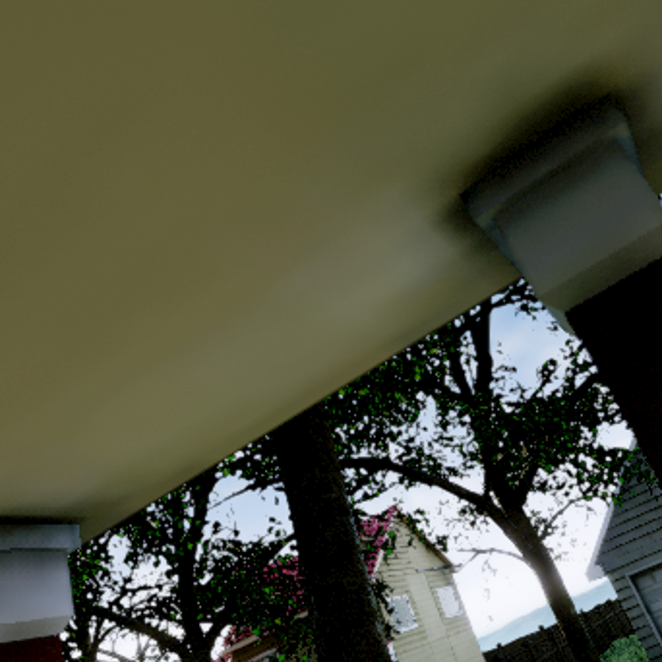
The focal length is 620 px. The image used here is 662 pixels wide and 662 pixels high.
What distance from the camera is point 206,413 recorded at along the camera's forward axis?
106 cm

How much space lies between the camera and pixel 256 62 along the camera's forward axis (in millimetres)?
538

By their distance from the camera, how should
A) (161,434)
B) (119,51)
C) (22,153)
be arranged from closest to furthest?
1. (119,51)
2. (22,153)
3. (161,434)

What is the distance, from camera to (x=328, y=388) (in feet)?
3.66

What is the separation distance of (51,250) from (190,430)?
0.51 metres

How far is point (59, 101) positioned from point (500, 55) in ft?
1.30

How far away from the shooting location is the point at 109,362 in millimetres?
850

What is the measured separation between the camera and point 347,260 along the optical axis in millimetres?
809

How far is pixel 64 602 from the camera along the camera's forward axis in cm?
121

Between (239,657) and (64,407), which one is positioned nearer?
(64,407)

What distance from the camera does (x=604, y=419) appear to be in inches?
498

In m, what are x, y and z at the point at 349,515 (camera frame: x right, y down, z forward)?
(0.22, 1.86, 6.22)

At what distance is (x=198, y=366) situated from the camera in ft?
3.03

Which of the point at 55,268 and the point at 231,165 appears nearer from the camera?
the point at 231,165

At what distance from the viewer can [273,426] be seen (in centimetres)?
119

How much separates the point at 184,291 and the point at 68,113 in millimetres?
271

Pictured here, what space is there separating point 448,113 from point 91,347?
20.2 inches

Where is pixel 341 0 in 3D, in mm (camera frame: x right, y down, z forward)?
(12, -267, 510)

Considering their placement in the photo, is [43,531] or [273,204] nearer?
[273,204]

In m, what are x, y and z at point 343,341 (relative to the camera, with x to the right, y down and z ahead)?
(0.03, 0.02, 0.99)

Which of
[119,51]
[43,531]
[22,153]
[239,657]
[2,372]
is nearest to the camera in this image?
[119,51]

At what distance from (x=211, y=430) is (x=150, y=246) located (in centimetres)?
51
